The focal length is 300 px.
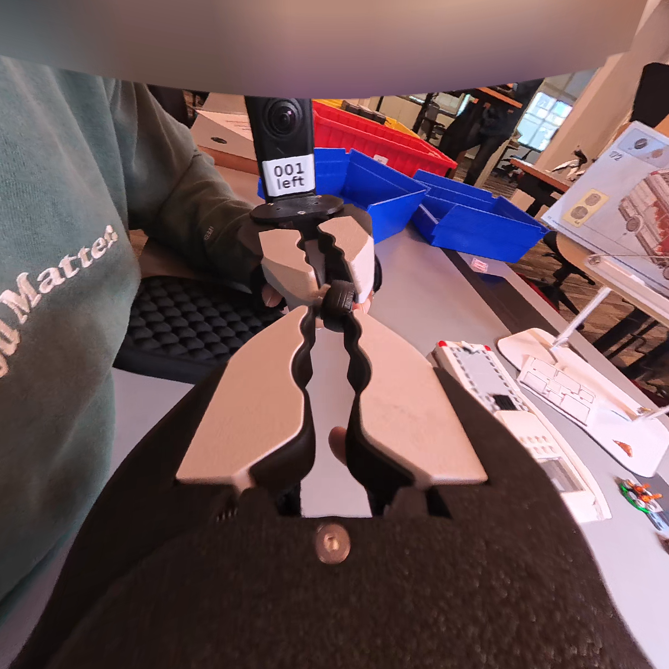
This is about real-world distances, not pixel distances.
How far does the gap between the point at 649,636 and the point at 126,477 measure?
38.5 centimetres

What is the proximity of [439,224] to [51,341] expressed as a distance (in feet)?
2.167

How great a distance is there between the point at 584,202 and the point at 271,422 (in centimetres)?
49.2

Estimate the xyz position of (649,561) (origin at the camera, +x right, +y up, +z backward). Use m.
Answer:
(0.287, -0.206, -0.278)

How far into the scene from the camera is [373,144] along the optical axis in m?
0.769

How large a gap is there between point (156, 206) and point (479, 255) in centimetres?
68.4

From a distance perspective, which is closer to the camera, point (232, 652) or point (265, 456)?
point (232, 652)

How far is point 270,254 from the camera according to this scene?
0.176 metres

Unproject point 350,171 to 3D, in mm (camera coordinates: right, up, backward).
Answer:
(36, 387, -704)

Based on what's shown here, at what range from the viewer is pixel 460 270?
2.095 ft

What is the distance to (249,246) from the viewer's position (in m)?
0.190

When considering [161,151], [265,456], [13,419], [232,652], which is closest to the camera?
[232,652]

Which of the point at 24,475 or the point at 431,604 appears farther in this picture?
the point at 24,475

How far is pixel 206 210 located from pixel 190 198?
2.9 cm

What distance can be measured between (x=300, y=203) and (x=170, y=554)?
234mm

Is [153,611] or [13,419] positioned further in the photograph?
[13,419]

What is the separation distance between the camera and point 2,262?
128 mm

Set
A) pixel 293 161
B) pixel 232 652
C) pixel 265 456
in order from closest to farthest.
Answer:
pixel 232 652 < pixel 265 456 < pixel 293 161

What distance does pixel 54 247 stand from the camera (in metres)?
0.153

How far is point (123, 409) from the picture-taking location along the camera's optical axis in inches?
9.11

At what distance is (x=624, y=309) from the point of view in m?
3.218

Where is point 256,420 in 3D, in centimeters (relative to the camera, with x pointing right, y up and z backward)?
(-2.0, -2.2, -7.6)

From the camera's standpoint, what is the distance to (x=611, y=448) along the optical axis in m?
0.368
